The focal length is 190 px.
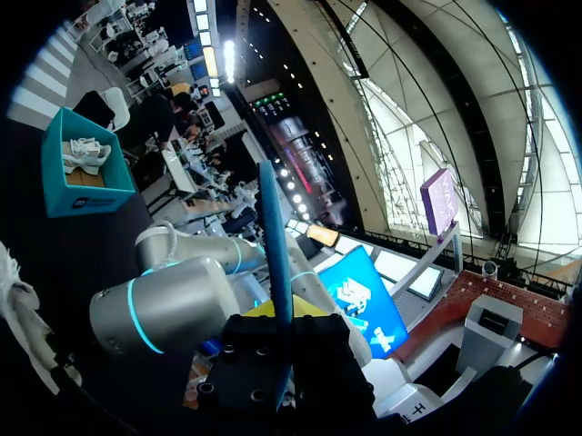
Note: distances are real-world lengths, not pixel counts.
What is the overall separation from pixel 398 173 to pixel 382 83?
2.711 metres

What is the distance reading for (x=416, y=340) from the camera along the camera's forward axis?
157.4 centimetres

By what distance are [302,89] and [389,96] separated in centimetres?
280.8

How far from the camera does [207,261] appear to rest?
0.191m

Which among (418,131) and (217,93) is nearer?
(418,131)

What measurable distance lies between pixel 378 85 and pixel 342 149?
7.781ft

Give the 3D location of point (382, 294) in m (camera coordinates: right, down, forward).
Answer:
(0.748, 0.577, 1.333)

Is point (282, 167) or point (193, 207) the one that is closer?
point (193, 207)

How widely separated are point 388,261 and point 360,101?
492.9 centimetres

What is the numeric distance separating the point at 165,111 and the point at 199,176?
222.5cm

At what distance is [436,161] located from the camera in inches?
142.65

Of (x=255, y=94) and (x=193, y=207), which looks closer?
(x=193, y=207)

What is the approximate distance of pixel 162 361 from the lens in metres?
0.381

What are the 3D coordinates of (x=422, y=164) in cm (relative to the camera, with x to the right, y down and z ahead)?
(355.0, -154.0, 405.0)

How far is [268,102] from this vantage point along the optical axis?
18.398 ft

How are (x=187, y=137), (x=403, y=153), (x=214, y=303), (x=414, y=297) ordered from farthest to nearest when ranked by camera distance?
(x=403, y=153)
(x=187, y=137)
(x=414, y=297)
(x=214, y=303)

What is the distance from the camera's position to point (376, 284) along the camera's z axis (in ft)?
4.412

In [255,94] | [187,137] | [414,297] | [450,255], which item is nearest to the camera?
[414,297]

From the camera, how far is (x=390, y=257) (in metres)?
3.335

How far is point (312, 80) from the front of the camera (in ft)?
15.147

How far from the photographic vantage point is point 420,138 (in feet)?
12.372

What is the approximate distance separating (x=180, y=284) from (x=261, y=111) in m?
6.711

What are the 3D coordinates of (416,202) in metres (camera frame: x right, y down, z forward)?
(3.621, -0.583, 4.555)
